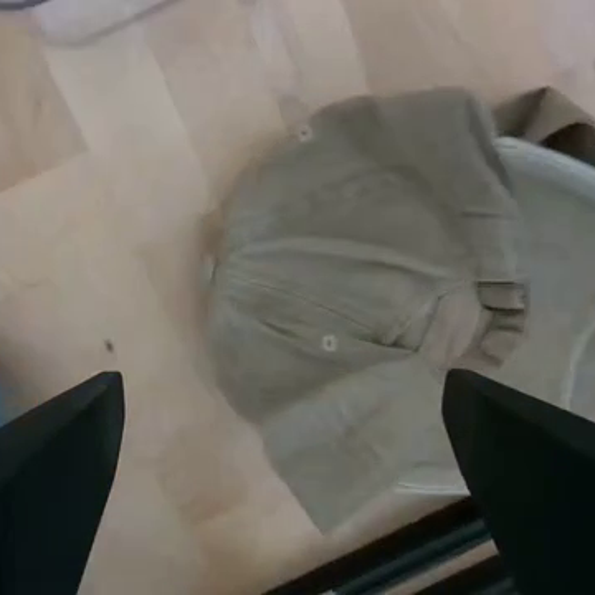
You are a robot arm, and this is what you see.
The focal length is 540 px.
Is the hat at 418,261 still farther away than 40 centimeters along the line the tool tip is pointing? True or false?
Answer: False.
What's the sideways correction so the jaws line up with the hat at 418,261? Give it in cm.
Answer: Right 8.4 centimeters.
